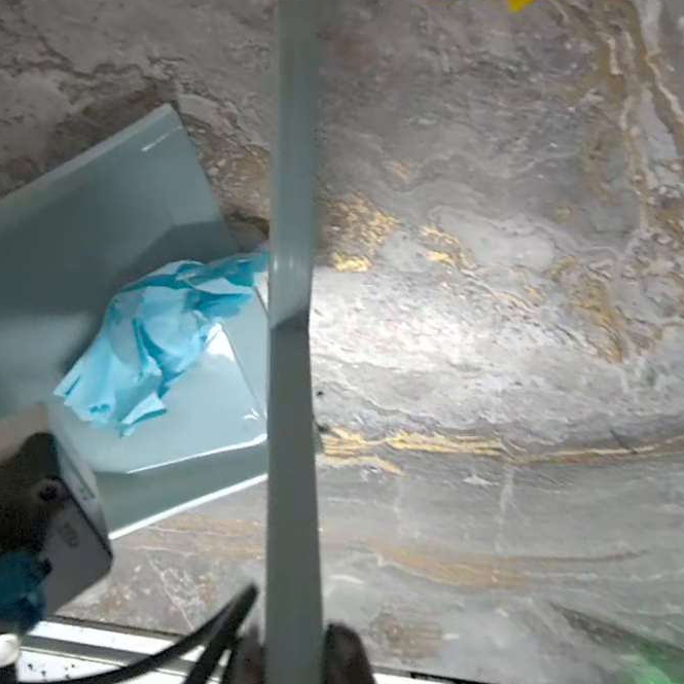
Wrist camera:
Question: Would the larger light blue scrap located at 158,325 make it through a 0.9 inches-wide passage? (Y/N)
Answer: N

